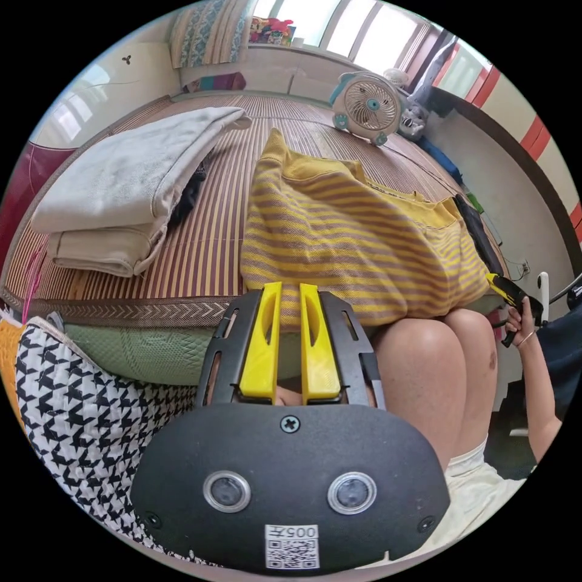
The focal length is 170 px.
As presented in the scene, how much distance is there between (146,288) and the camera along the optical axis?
0.551 ft

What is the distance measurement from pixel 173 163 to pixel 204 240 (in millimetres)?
109

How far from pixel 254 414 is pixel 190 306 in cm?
16.7

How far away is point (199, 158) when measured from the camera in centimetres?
18.3

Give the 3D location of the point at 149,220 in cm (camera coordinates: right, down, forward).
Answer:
(-14.5, -7.4, 12.5)

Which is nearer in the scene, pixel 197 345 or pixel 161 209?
pixel 161 209

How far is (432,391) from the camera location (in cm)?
11.7

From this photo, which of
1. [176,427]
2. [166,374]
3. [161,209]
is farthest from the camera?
[166,374]

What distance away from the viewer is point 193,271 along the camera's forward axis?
191 millimetres

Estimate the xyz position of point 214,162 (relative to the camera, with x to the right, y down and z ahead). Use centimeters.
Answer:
(-16.3, -27.3, 26.6)

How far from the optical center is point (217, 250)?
0.674 feet

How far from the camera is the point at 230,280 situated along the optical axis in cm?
19.7

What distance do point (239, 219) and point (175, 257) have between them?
4.11 inches

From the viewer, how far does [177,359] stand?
16.9cm

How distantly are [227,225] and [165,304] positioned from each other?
0.437 ft

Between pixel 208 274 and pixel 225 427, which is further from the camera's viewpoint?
pixel 208 274

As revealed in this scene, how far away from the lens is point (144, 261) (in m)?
0.14

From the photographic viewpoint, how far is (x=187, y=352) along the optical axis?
173 mm

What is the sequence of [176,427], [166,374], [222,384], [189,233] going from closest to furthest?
[176,427] → [222,384] → [166,374] → [189,233]

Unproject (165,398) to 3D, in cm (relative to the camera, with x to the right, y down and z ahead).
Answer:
(-24.0, 19.3, 22.9)

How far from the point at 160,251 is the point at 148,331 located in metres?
0.11

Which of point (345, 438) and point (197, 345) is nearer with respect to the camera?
point (345, 438)

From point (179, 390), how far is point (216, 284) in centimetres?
30.3
